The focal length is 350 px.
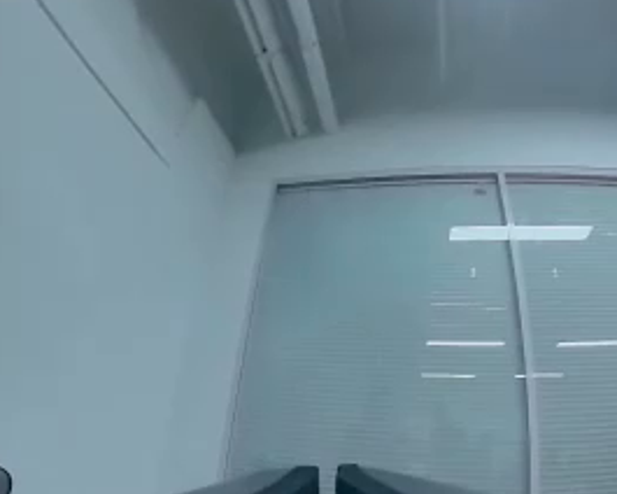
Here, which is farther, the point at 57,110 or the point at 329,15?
the point at 329,15

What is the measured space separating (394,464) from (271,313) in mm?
753

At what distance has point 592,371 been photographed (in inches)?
37.91

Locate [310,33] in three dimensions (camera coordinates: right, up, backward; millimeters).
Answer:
(4, 925, -1437)

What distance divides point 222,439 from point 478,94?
82.06 inches

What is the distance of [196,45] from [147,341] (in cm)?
142.0

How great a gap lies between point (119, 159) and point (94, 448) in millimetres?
956

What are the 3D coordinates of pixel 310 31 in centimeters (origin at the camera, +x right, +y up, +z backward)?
(0.4, 93.2, -143.0)

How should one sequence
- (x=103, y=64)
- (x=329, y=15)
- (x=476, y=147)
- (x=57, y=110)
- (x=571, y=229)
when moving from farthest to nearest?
(x=329, y=15)
(x=476, y=147)
(x=571, y=229)
(x=103, y=64)
(x=57, y=110)

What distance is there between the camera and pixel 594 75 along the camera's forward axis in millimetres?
1651

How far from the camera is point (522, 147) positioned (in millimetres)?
1517

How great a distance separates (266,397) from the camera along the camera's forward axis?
1249 mm

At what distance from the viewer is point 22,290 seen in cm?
77.3

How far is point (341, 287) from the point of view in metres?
1.403

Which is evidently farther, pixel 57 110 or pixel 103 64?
pixel 103 64

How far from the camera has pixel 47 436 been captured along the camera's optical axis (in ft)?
2.491

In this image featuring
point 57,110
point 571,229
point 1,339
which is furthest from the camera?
point 571,229

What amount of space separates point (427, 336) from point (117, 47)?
1.546 m

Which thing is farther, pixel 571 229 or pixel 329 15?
pixel 329 15

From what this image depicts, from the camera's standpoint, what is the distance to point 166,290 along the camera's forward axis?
1.325m

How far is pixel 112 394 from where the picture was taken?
3.307ft

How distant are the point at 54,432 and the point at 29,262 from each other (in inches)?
18.65

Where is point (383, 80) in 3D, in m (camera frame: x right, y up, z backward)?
(0.432, 0.998, -2.007)
